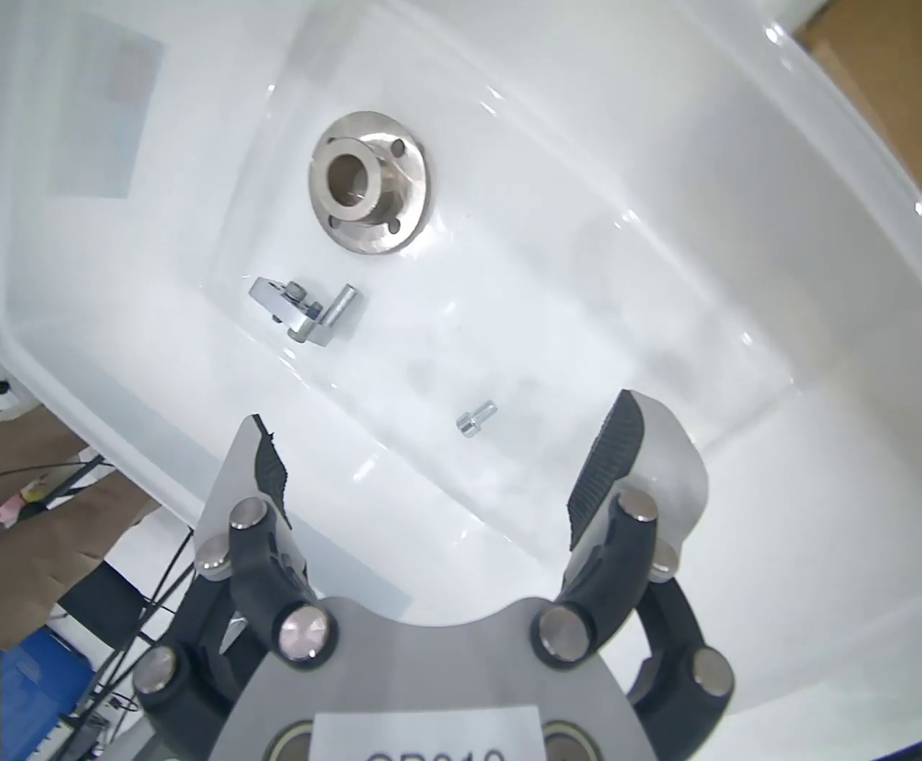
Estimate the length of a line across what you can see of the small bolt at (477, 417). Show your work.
Actual size ≈ 2.5 cm
Endpoints: (460, 431), (495, 405)
Size in the image = √((495 - 460)² + (431 - 405)²) = 44 px
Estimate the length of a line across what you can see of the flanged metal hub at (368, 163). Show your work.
Actual size ≈ 6.2 cm
Endpoints: (368, 112), (368, 253)
Size in the image = 253 - 112 = 141 px
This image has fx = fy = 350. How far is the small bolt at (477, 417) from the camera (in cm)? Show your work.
Depth = focal length × actual size / size in the image = 350 × 2.5 / 44 = 19.9 cm
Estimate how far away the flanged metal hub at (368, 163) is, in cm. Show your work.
Depth = focal length × actual size / size in the image = 350 × 6.2 / 141 = 15.4 cm
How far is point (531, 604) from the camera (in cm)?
6.1
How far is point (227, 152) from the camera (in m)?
0.169
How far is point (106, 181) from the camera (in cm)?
19.2
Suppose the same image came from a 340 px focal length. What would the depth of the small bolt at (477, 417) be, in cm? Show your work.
Depth = focal length × actual size / size in the image = 340 × 2.5 / 44 = 19.3 cm
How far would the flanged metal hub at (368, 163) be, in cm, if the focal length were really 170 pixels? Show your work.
Depth = focal length × actual size / size in the image = 170 × 6.2 / 141 = 7.5 cm
